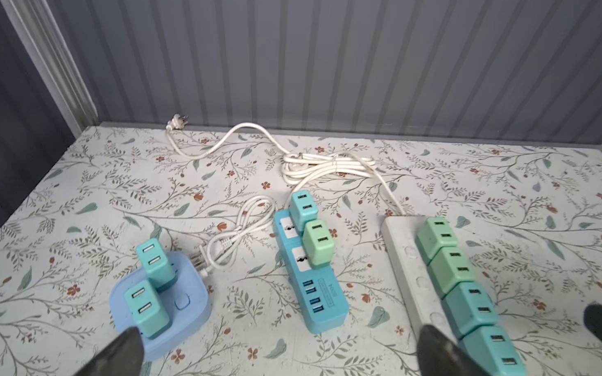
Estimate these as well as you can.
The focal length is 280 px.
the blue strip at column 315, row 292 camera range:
33.8 centimeters
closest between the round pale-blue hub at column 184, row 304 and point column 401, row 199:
the round pale-blue hub at column 184, row 304
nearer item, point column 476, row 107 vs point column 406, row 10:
point column 406, row 10
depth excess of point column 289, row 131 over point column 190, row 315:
32.7 centimeters
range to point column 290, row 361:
31.2 centimeters
